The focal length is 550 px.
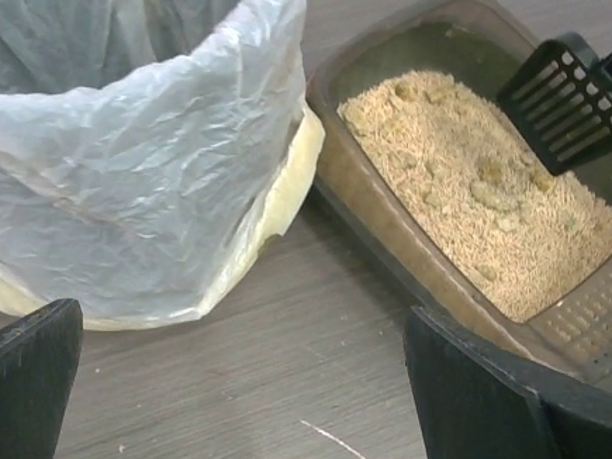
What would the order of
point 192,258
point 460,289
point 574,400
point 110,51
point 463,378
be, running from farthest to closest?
point 110,51, point 460,289, point 192,258, point 463,378, point 574,400

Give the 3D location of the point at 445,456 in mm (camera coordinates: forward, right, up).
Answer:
(120, 30, -49)

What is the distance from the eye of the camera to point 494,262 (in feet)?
1.653

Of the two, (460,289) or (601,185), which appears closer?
(460,289)

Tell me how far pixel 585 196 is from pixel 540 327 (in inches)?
7.75

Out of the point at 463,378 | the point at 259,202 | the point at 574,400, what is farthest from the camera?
the point at 259,202

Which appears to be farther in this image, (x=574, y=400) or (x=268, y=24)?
(x=268, y=24)

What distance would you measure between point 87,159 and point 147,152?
25mm

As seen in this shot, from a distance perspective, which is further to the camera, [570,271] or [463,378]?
[570,271]

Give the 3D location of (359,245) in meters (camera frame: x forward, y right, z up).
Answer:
(0.462, 0.043, -0.014)

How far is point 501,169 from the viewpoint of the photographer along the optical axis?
0.542m

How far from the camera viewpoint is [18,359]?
10.2cm

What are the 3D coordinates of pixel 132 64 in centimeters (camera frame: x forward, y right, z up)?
(44.9, -14.4, 13.7)

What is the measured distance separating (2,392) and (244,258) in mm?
288

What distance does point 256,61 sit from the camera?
9.94 inches

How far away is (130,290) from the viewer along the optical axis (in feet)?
1.050

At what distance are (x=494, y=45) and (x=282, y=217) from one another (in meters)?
0.301

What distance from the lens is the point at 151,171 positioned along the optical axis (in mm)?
242

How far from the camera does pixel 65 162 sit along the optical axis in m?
0.222

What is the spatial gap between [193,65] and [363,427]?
1.050 ft

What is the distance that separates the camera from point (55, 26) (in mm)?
403

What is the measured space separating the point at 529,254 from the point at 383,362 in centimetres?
17.2

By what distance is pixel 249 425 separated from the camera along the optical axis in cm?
42.5
